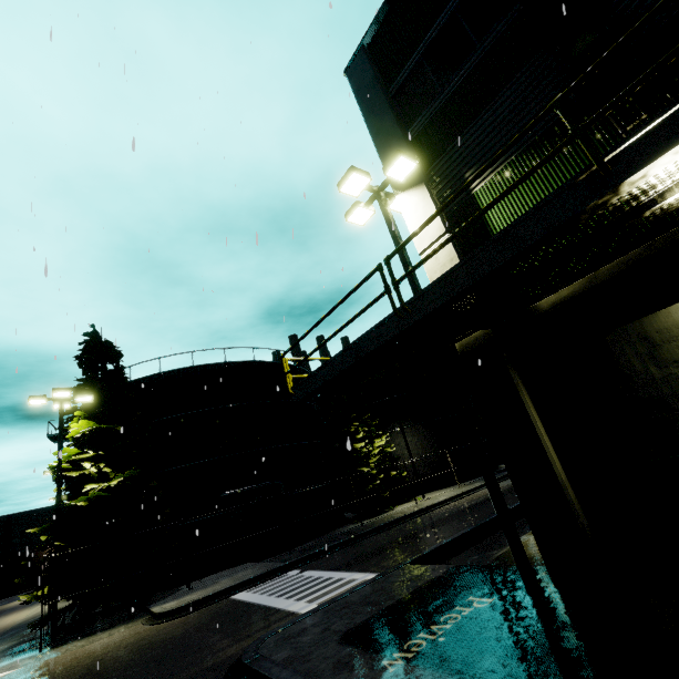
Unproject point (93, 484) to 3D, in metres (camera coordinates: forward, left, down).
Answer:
(16.66, 11.58, 6.81)

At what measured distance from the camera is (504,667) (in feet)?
15.2

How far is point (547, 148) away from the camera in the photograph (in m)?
6.91

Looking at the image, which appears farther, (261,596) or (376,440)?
(376,440)

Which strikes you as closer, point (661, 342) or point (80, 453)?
point (661, 342)

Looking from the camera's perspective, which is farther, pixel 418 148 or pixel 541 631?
pixel 418 148

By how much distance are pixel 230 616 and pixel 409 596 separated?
673 centimetres

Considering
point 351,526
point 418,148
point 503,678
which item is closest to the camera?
point 503,678

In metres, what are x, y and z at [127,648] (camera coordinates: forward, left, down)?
(10.92, 6.53, 9.52)

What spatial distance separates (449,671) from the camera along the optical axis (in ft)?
15.9

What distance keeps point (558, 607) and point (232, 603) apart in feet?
38.1

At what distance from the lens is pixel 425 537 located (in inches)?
583

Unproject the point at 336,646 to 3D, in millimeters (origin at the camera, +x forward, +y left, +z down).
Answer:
(6552, 64, 5667)

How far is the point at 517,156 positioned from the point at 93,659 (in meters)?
17.9

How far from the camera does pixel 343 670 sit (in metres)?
5.63

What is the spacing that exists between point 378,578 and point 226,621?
5.03 metres

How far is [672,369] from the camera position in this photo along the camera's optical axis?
5.41 m

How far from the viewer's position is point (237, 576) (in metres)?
16.2

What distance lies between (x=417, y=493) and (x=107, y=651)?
25.7 meters

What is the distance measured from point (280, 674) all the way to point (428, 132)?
473 inches

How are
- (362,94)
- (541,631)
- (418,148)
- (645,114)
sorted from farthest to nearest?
1. (362,94)
2. (418,148)
3. (645,114)
4. (541,631)

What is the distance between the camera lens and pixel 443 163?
8835 millimetres

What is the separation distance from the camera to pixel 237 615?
11.2 meters
